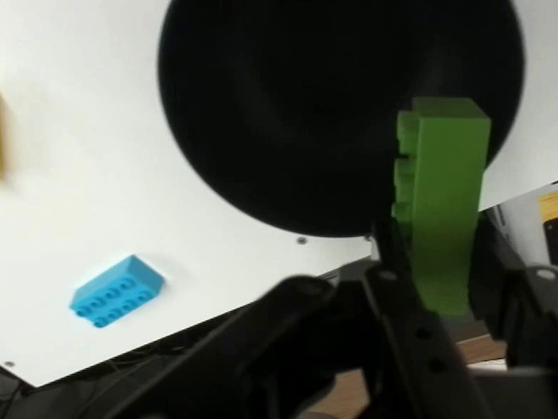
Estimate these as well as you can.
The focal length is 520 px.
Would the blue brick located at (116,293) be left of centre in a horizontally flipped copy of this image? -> no
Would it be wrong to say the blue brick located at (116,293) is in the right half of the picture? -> yes
